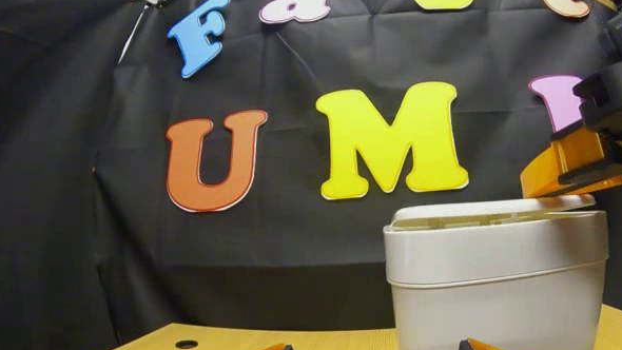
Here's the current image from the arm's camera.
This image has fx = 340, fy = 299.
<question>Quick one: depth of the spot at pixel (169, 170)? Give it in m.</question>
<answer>0.94</answer>
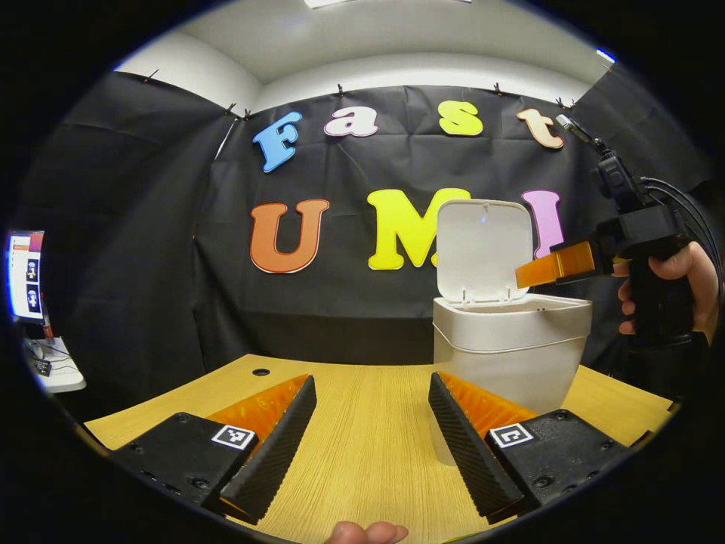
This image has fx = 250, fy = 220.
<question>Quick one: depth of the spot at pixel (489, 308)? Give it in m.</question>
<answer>0.38</answer>
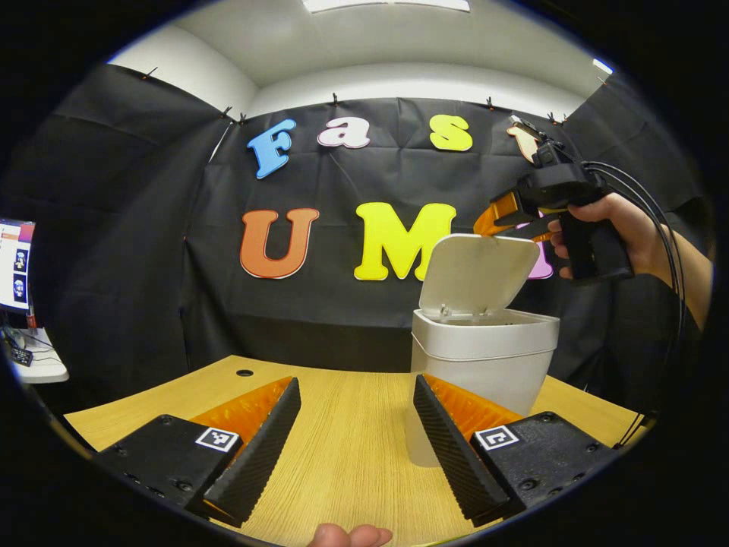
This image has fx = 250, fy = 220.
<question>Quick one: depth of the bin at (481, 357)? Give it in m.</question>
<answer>0.25</answer>
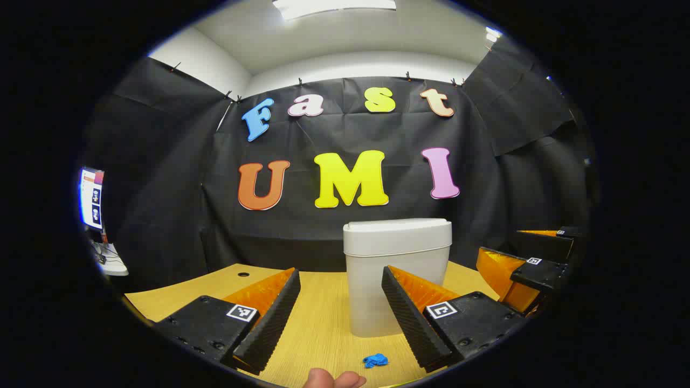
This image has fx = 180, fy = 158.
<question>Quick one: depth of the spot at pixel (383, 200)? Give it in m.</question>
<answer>0.85</answer>
